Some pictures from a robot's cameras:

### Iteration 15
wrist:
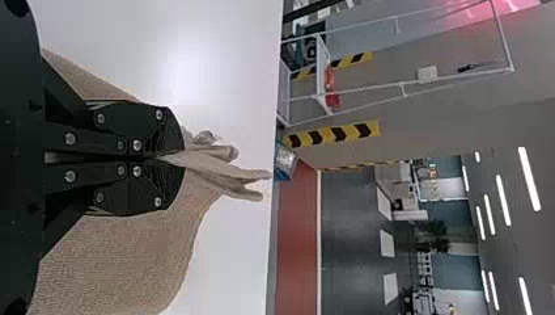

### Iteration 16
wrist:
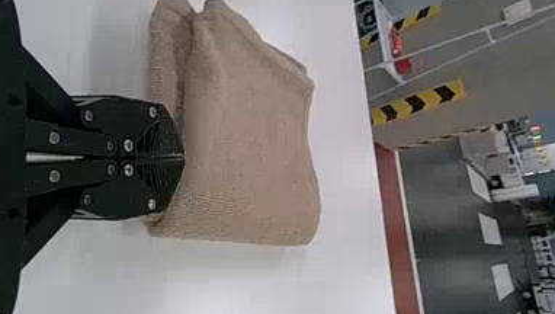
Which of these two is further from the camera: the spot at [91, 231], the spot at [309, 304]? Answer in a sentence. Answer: The spot at [309, 304] is deeper.
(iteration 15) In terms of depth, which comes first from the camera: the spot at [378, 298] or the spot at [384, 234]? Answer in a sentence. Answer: The spot at [378, 298] is nearer the lens.
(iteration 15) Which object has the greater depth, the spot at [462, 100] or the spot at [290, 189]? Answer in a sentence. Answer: The spot at [290, 189] is farther.
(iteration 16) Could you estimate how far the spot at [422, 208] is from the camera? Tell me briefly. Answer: 10.9 ft, roughly.
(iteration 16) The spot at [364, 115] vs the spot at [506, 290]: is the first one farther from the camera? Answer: no
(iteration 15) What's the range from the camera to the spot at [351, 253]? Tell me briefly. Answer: Somewhere near 13.3 ft.
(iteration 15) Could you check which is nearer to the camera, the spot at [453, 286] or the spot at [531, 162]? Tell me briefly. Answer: The spot at [531, 162], I think.
